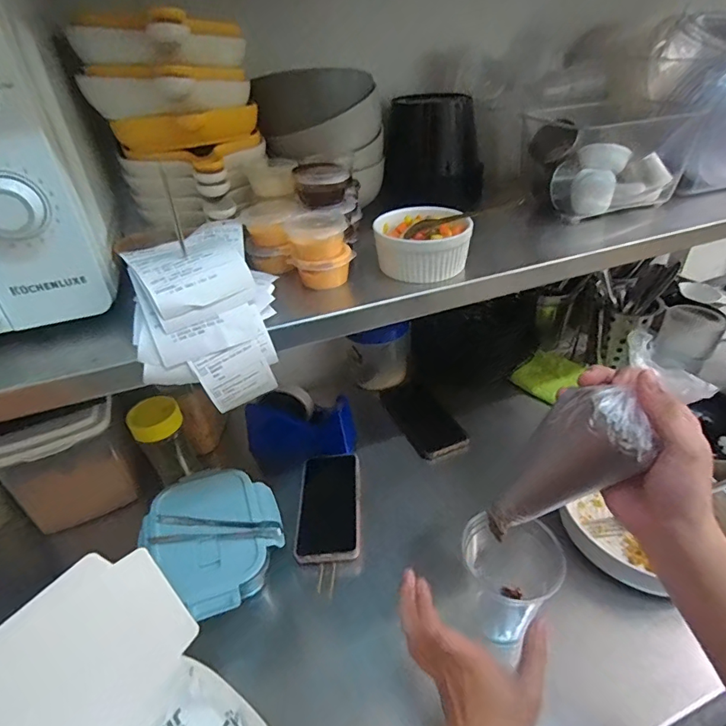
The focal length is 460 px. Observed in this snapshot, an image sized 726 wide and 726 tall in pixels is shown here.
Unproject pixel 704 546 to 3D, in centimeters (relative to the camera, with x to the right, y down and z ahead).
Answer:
(21.2, 11.4, 28.6)

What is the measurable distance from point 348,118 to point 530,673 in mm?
589

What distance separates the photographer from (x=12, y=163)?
0.334m

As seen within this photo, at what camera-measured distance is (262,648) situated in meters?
0.523

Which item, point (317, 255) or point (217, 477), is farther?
point (217, 477)

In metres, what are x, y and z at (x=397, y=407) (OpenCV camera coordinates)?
(0.064, 0.081, 0.843)

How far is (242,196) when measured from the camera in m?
0.499

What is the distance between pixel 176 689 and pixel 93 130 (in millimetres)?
556

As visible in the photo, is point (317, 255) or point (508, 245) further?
point (508, 245)

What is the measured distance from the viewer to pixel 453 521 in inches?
26.47

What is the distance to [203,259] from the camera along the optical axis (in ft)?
1.256

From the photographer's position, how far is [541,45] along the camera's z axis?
0.610m

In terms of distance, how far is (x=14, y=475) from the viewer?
0.567 metres

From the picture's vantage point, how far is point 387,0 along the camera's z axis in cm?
65.1

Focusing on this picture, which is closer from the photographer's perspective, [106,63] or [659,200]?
[106,63]

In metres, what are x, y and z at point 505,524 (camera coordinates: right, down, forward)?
(0.107, 0.121, 0.348)

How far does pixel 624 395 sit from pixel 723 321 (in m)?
0.628

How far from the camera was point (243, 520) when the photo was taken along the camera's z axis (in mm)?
550

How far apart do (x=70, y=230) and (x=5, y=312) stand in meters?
0.091

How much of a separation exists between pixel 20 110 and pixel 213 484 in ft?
1.433

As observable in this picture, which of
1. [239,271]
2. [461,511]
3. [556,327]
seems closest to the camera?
[239,271]

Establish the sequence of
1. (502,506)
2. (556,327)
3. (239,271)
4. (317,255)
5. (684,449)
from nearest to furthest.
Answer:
(684,449), (502,506), (239,271), (317,255), (556,327)

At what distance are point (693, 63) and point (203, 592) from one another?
83.1 cm
